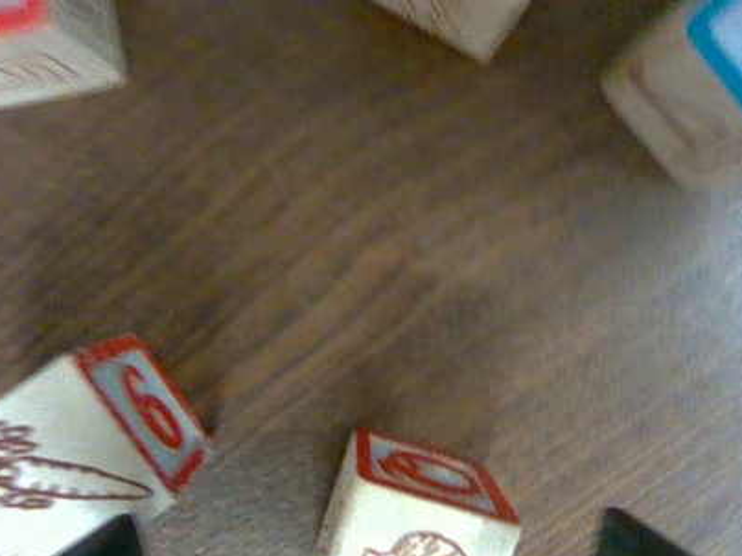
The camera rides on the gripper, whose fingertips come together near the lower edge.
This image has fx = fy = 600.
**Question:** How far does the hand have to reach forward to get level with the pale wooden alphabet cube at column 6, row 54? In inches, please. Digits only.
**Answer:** 1.4

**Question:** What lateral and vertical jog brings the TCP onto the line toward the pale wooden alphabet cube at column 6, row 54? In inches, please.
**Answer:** 2.3 left, then 2.8 up

